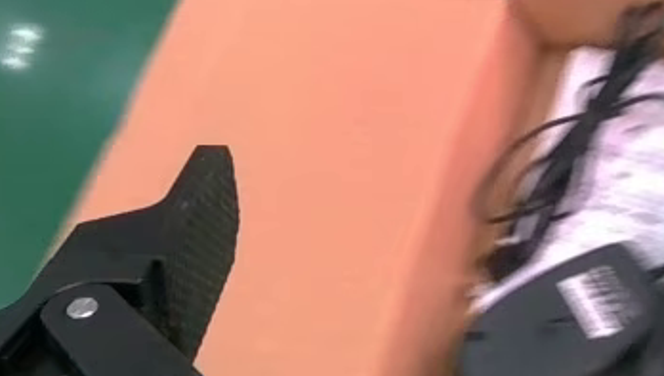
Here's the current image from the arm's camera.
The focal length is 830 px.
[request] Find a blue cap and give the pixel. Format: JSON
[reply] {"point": null}
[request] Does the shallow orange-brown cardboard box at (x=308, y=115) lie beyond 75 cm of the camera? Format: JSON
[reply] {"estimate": false}
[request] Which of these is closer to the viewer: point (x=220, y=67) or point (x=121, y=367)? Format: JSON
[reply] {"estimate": "point (x=121, y=367)"}
